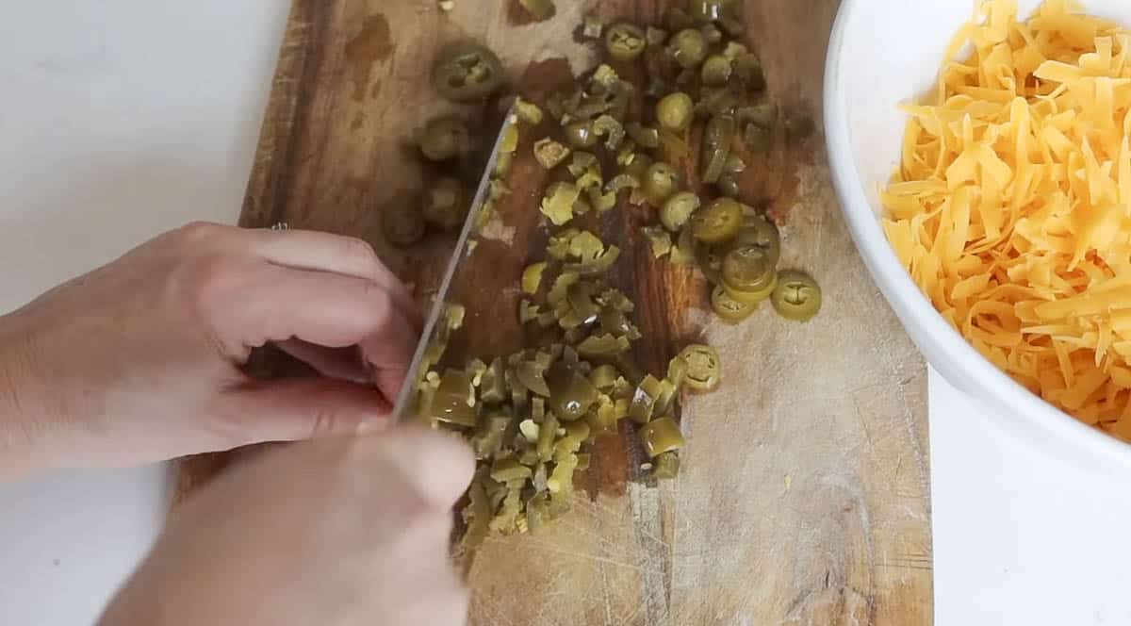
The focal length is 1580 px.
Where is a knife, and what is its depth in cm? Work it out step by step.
Pixel: (451, 274)
Edge pixels: (397, 421), (513, 107)
Apparent size = sqrt((513 - 397)^2 + (421 - 107)^2) = 335 px
True size: about 14.5 cm
Distance from the camera = focal length * true size / apparent size = 1580 * 14.5 / 335 = 68.4 cm
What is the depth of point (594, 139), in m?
0.72
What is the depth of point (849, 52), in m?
0.64
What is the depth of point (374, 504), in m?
0.51
